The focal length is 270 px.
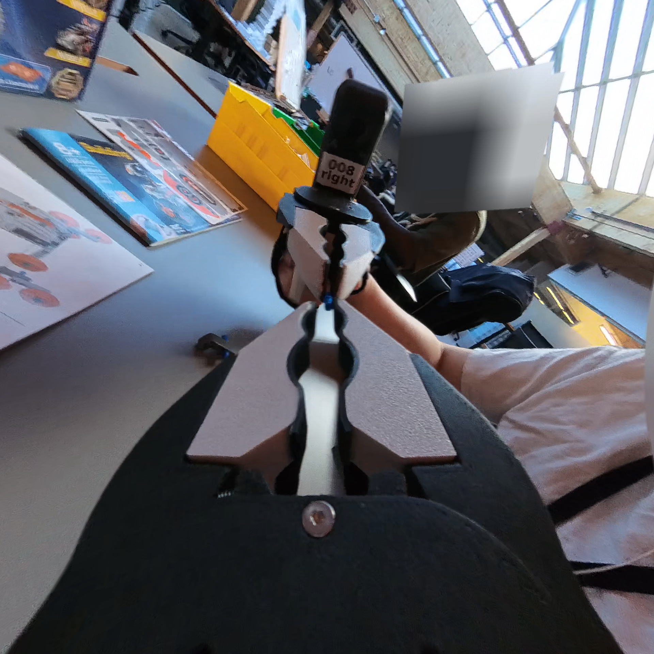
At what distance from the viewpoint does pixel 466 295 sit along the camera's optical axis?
117.1 cm

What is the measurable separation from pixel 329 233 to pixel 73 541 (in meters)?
0.242

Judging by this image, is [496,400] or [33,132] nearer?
[33,132]

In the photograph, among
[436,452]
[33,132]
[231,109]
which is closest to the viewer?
[436,452]

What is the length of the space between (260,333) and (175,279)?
3.61 inches

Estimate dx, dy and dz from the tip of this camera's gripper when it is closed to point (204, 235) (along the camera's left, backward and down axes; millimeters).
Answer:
(142, -167, -92)

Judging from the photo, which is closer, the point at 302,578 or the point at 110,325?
the point at 302,578

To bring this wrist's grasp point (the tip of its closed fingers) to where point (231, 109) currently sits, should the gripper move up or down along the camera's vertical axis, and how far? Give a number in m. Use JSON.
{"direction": "up", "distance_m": 0.341}

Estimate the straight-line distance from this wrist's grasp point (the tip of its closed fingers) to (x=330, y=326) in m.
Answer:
0.255

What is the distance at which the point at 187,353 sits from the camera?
0.688 ft

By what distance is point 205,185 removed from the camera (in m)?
0.389

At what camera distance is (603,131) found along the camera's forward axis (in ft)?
16.064

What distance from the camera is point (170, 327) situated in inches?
8.36

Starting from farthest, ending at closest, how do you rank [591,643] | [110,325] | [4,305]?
1. [110,325]
2. [4,305]
3. [591,643]

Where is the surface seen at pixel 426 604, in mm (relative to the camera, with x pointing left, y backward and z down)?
(-15, -41, 41)

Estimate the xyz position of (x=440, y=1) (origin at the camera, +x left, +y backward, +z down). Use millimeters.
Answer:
(-1814, -4383, -5204)

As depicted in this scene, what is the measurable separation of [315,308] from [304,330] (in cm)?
2.5

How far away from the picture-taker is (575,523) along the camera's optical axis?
0.818 feet

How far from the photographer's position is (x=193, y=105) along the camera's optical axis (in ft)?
1.847

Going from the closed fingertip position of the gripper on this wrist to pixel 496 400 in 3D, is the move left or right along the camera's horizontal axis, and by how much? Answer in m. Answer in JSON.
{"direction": "right", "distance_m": 0.231}

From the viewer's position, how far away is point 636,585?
202 millimetres

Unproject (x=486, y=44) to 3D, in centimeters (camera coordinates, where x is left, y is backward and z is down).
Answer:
(-288.3, -495.7, -510.5)

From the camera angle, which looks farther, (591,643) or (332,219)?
(332,219)

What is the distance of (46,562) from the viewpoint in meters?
0.108

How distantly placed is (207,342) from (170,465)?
0.164 meters

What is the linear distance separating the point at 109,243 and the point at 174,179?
6.64 inches

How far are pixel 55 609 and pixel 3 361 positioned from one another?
0.149 meters
